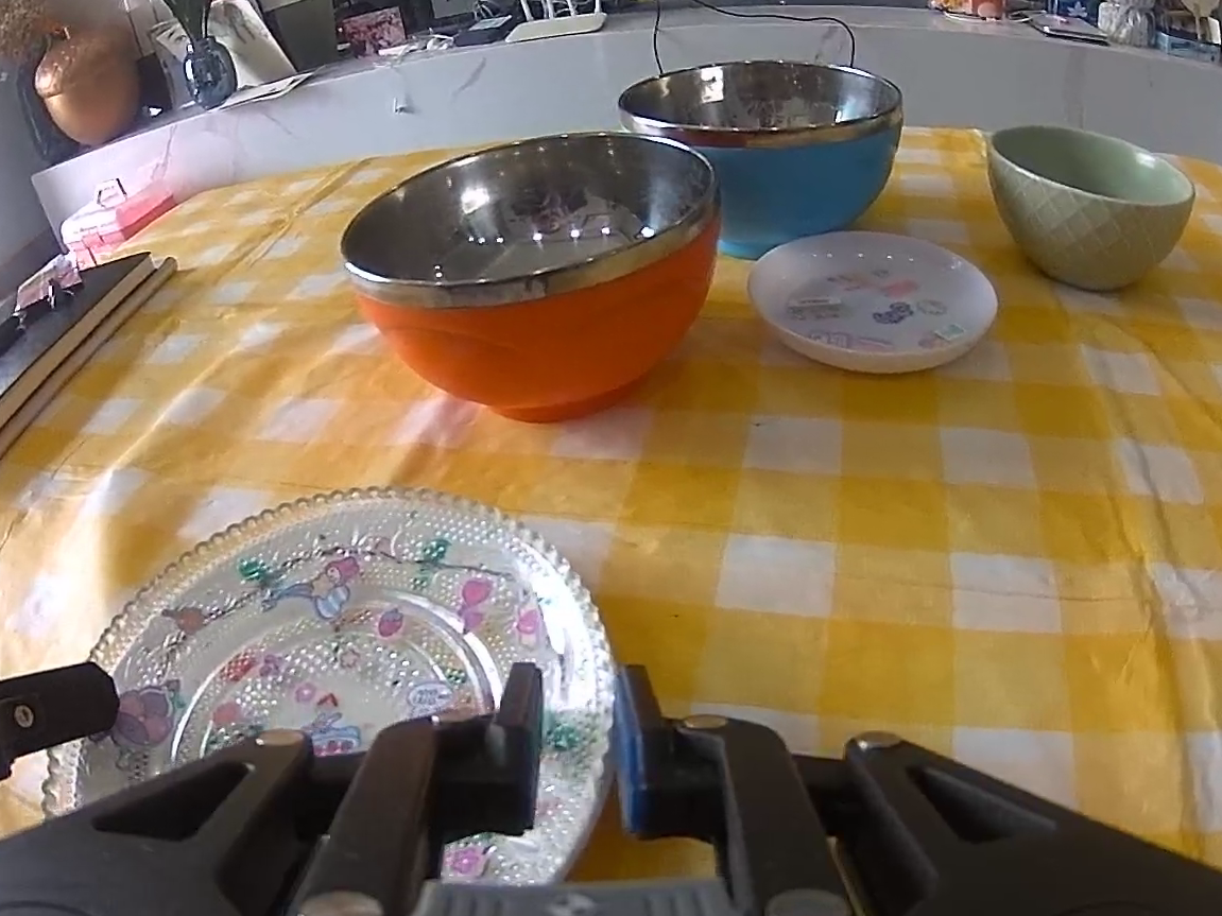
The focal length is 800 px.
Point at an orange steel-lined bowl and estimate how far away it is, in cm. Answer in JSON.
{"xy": [468, 327], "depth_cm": 21.1}
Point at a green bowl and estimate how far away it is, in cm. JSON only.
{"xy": [1094, 207], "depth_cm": 23.4}
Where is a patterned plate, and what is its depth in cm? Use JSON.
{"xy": [338, 615], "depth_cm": 20.3}
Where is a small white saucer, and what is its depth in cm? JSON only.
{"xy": [868, 304], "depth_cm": 28.1}
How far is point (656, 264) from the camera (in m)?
0.209
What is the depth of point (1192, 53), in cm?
99.4
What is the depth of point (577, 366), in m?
0.228
